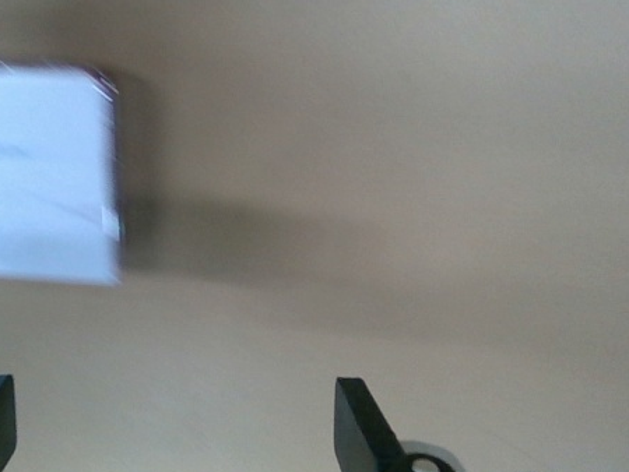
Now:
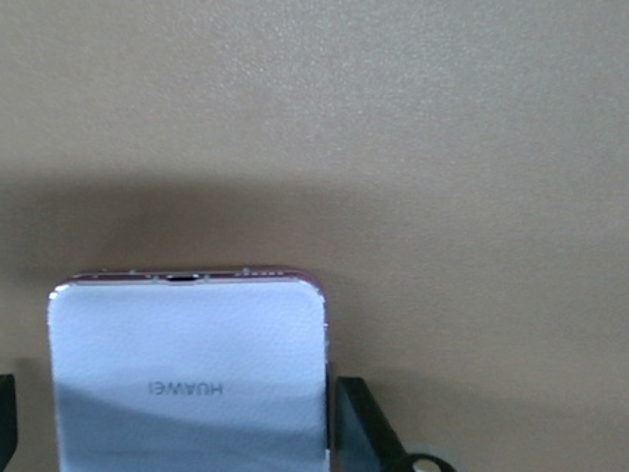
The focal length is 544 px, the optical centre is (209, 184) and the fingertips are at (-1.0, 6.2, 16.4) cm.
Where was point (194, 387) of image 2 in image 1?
[6, 150]
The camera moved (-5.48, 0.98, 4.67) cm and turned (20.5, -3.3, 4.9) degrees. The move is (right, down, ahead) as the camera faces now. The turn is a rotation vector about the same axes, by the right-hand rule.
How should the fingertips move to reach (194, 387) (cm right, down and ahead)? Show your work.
In image 1: (6, 150)
Lens distortion: small
Without the rotation = (6, 150) rotated by (-20.5, 3.3, -4.9) degrees = (39, 365)
Disparity in x = 39 − 194 = -155 px
Pixels from centre = 39 − 209 = -170 px
Depth = (focal length × move right − pixels from centre × move ahead) / disparity = (544 × (-5.48) − (-170) × 4.67) / (-155) = (-2981.12 − (-793.9)) / (-155) = -2187.22 / (-155) = 14.1 cm
Right of the camera = (x − centre x) × depth / focal length = (194 − 209) × 14.1 / 544 = -0.4 cm
Down from the camera = (y − centre y) × depth / focal length = (387 − 184) × 14.1 / 544 = 5.3 cm
From the fingertips = (right, down, depth) − fingertips = (-0.4, 5.3, 14.1) − (-1.0, 6.2, 16.4) = (0.6, -0.9, -2.3) cm
Between the fingers? maybe
